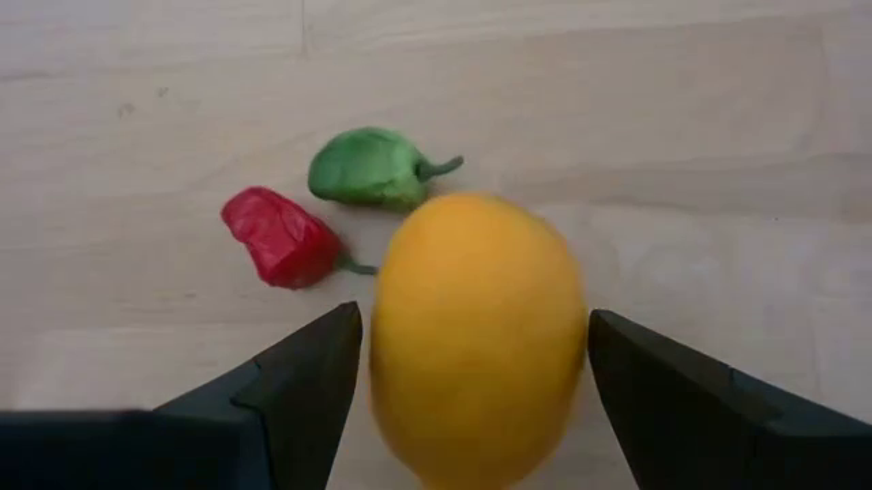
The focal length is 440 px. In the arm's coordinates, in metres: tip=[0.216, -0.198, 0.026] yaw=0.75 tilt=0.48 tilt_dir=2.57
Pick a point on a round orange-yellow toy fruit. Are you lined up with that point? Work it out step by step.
Round orange-yellow toy fruit: at (477, 334)
Spot straight below the gripper: (480, 323)
Error right in the picture: about 0.000 m
Error up in the picture: about -0.001 m
Picture right, in the arm's axes = (cos(yaw), sin(yaw)) = (cos(0.75), sin(0.75)) = (0.732, 0.682)
Picture up, in the arm's axes = (-sin(yaw), cos(yaw)) = (-0.682, 0.732)
Move = error right * picture right + error up * picture up = 0.000 * (0.732, 0.682) + (-0.001) * (-0.682, 0.732) = (0.001, -0.001) m
Goal = tip + move = (0.216, -0.198) + (0.001, -0.001) = (0.217, -0.199) m
Length of the move = sqrt(0.001^2 + (-0.001)^2) = 0.001 m
Lined up (within 0.02 m)? 0.001 < 0.02, so yes
